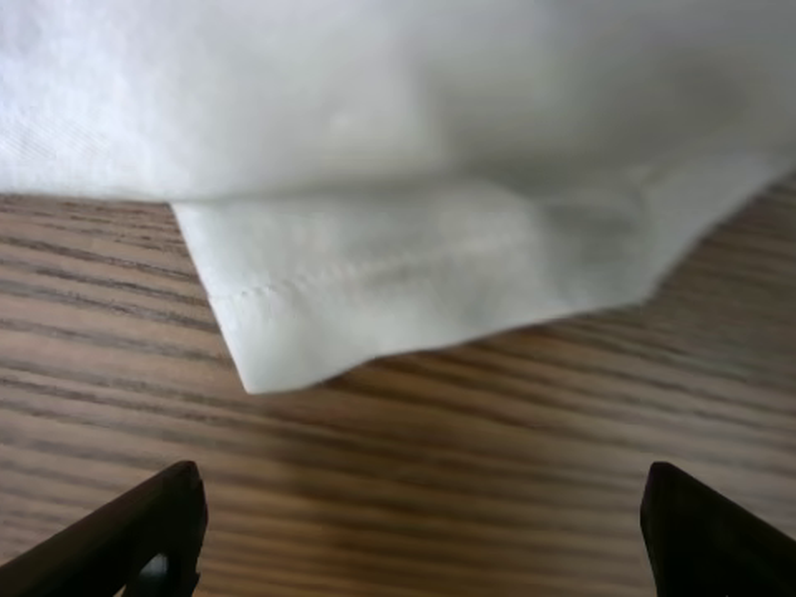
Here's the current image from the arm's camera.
- How far is the white cloth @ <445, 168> from the tool's pointing line, up or down, in the wrist camera image, in mm? Digits only. Use signs: + is down.
= -49
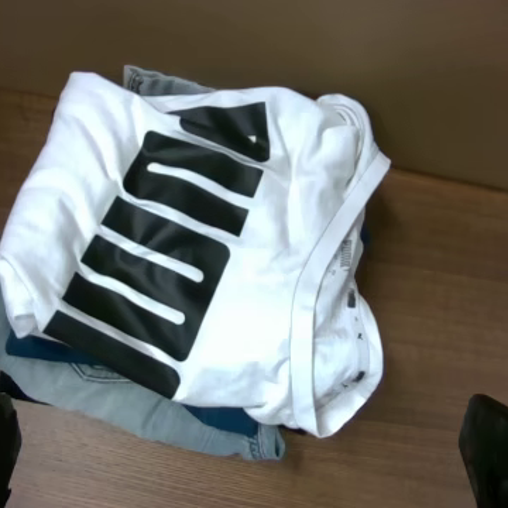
- How far is the blue garment @ <229, 418> from the tool's pointing line, up or down, in the wrist camera image, in mm? Digits only. Positive means down.
= 160
